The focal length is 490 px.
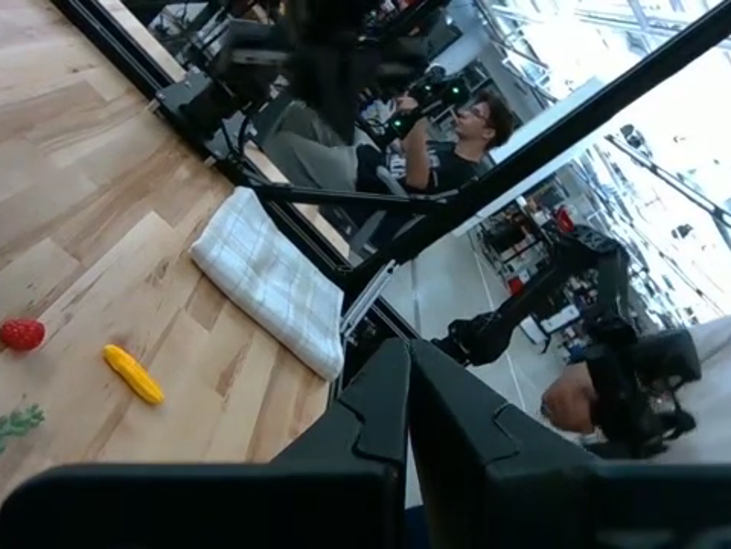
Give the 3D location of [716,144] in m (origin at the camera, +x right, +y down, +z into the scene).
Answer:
(3.085, -1.143, 4.269)

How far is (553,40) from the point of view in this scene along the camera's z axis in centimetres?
473.0

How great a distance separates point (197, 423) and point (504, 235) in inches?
190.78

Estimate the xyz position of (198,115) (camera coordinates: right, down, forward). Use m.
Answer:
(-0.252, -0.241, 0.749)

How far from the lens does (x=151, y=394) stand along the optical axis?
1.385 feet

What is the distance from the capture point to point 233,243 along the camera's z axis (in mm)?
629

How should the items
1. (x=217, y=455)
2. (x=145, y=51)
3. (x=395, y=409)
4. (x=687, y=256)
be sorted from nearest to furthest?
(x=395, y=409)
(x=217, y=455)
(x=145, y=51)
(x=687, y=256)

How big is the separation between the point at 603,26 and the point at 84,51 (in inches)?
198.18

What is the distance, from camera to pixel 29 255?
420 mm

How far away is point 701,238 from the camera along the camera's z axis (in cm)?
440.1

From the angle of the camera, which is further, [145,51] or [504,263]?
[504,263]

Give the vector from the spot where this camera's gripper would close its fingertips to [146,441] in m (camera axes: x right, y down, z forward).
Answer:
(-0.192, 0.118, 0.297)

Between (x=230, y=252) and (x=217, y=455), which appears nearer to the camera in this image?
(x=217, y=455)

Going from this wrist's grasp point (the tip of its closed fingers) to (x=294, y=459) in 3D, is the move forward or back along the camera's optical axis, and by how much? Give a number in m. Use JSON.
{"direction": "back", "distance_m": 0.052}

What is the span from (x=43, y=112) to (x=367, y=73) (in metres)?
0.369

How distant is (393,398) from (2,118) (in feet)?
1.871

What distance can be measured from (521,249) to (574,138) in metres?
4.400

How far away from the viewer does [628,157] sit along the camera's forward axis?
4679 mm

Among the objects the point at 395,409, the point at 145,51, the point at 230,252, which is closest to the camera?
the point at 395,409

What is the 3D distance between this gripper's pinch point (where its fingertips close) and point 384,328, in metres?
0.790

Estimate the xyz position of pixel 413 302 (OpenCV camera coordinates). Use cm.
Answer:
(33.7, 19.9, 346.2)

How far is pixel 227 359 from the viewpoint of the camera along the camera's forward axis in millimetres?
538

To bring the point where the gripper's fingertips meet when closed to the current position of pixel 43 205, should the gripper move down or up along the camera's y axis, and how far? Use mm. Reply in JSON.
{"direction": "up", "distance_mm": 85}

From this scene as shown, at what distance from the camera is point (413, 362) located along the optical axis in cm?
9.2

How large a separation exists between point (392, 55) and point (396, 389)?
0.392m

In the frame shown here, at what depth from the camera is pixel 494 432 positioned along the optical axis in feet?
0.212
